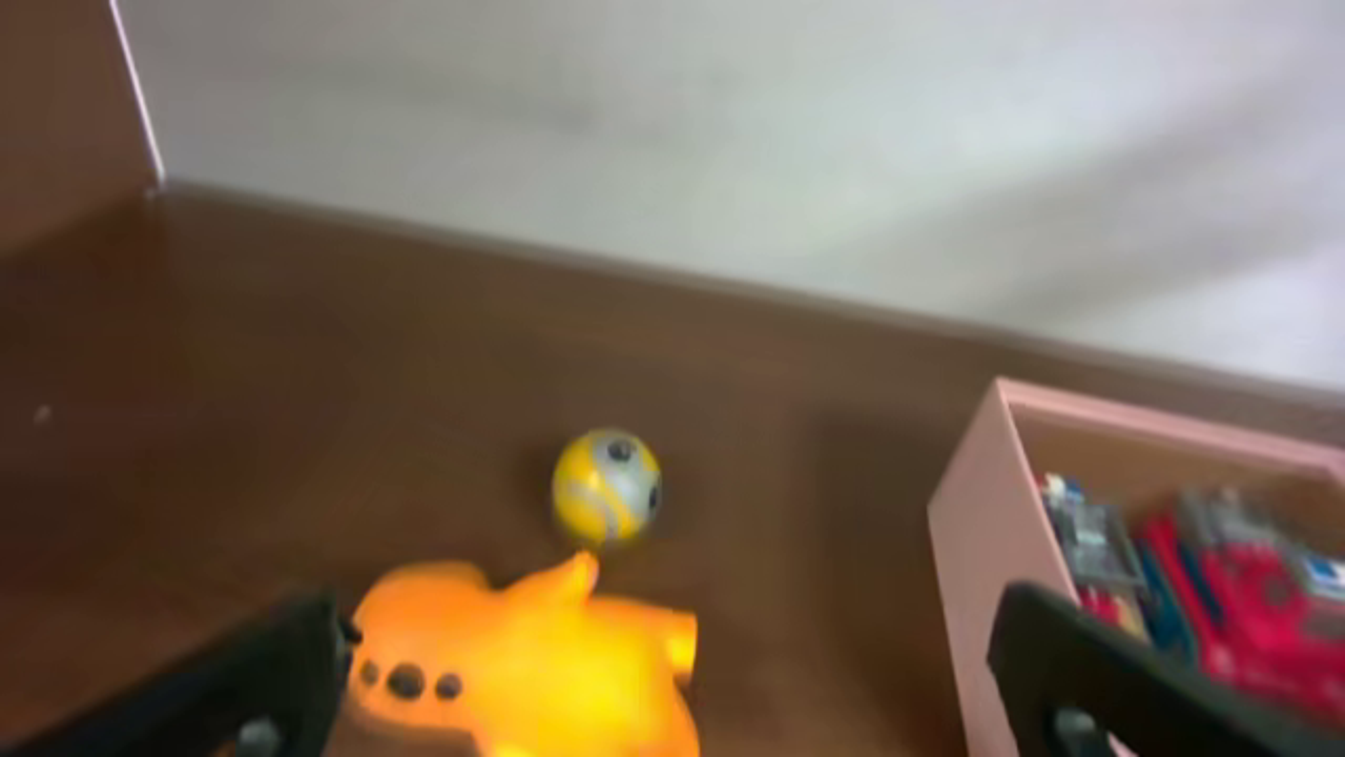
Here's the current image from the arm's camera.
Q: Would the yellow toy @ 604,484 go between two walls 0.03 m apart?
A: no
